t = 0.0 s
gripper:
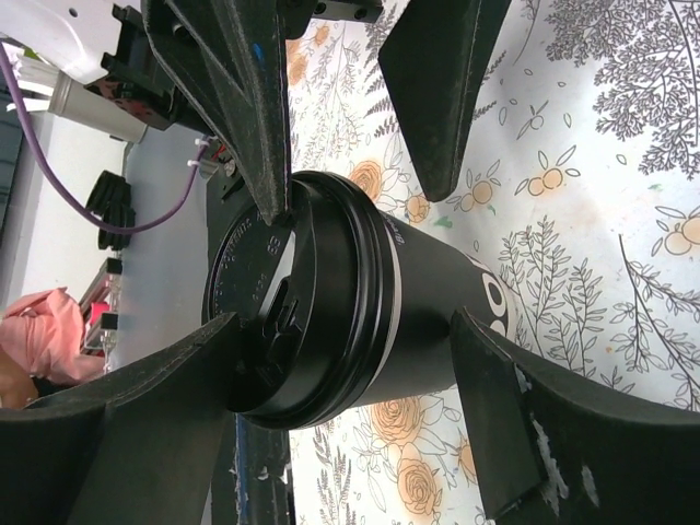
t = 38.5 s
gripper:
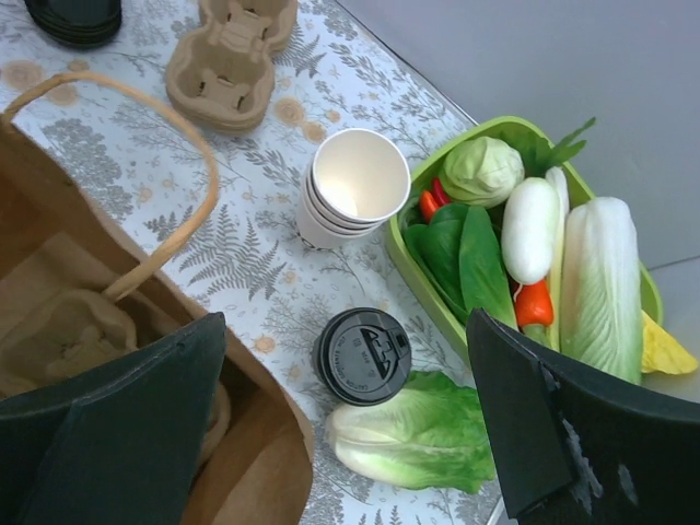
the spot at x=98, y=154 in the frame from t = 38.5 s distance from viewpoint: 46.4 centimeters
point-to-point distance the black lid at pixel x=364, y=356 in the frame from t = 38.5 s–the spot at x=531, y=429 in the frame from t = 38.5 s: 29.0 centimeters
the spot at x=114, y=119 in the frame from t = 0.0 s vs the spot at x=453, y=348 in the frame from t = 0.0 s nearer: The spot at x=453, y=348 in the frame from t = 0.0 s
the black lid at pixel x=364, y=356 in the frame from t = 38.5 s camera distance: 38.3 centimeters
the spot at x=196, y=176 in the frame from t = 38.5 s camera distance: 49.1 centimeters
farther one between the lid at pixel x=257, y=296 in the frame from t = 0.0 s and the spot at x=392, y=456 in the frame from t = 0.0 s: The spot at x=392, y=456 in the frame from t = 0.0 s
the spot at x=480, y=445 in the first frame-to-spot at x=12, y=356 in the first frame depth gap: 77.0 centimeters
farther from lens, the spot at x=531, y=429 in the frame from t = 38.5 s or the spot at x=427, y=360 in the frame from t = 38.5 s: The spot at x=427, y=360 in the frame from t = 38.5 s
